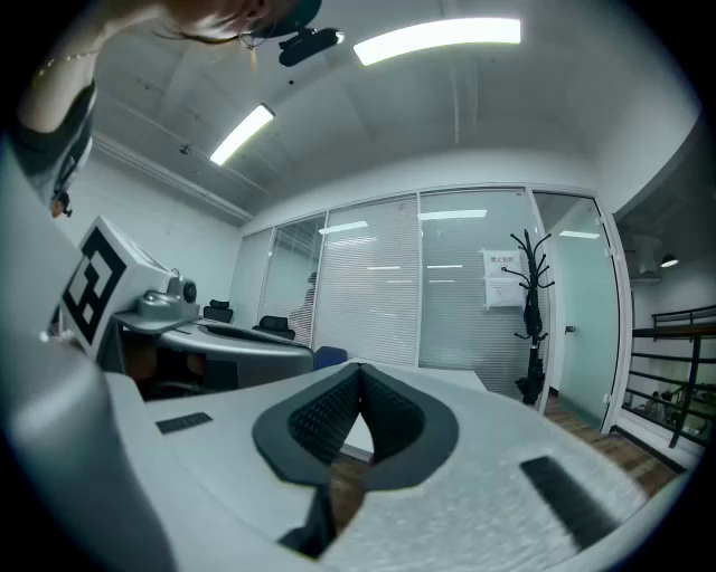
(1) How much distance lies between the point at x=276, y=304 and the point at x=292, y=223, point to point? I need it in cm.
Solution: Somewhere around 121.7 cm.
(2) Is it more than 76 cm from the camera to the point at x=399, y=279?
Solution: Yes.
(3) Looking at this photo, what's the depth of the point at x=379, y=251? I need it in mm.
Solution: Somewhere near 1630 mm.
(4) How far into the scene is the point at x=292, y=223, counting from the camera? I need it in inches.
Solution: 94.1 in from the camera.
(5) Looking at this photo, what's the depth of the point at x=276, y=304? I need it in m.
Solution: Approximately 2.126 m.
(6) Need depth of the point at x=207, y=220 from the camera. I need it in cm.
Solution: It's 253.8 cm away.
